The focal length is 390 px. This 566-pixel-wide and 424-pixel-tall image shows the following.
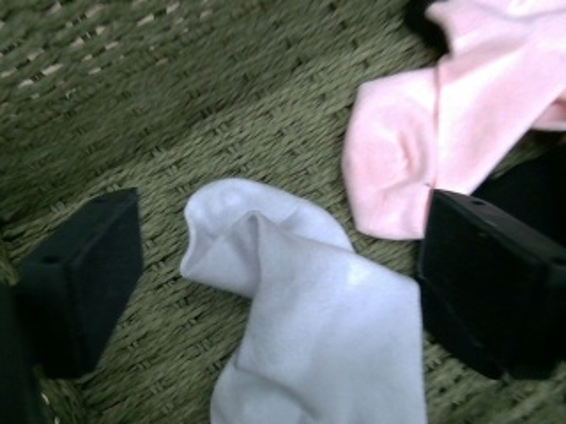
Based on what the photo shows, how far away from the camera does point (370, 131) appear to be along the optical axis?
0.17m

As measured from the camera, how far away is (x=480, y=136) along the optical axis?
0.17 m

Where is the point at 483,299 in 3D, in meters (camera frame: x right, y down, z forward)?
(0.041, 0.018, 0.082)

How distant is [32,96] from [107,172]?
0.138 feet

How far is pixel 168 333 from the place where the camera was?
161 millimetres

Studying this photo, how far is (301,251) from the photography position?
0.14 metres

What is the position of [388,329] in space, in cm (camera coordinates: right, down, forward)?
(4.2, 4.7, 15.7)

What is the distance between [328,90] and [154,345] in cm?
13.8

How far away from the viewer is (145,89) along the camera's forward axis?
169 mm

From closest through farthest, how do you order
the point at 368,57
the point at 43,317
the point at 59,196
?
the point at 43,317
the point at 59,196
the point at 368,57

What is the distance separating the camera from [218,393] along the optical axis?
153mm

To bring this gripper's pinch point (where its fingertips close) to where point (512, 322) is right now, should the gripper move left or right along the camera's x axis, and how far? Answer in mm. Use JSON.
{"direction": "right", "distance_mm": 41}

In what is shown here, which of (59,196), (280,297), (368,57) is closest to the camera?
(280,297)

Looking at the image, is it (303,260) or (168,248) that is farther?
(168,248)

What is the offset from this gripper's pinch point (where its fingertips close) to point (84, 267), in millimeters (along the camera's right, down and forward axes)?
(-41, 9, -40)

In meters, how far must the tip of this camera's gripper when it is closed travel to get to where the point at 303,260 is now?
0.03

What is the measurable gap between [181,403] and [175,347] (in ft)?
0.08

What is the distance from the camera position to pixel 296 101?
7.01 inches

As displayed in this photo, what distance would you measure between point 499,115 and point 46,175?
0.20 m

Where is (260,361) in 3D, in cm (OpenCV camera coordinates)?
(-0.8, 5.3, 13.6)

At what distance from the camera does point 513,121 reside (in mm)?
172

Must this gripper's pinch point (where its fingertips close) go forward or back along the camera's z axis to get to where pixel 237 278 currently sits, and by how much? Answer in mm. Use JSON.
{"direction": "forward", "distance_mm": 30}

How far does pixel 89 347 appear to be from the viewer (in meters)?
0.07

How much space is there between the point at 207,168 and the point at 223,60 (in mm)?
51

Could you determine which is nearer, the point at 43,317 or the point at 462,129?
the point at 43,317

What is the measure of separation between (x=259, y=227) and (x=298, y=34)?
0.10 metres

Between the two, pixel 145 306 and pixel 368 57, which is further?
pixel 368 57
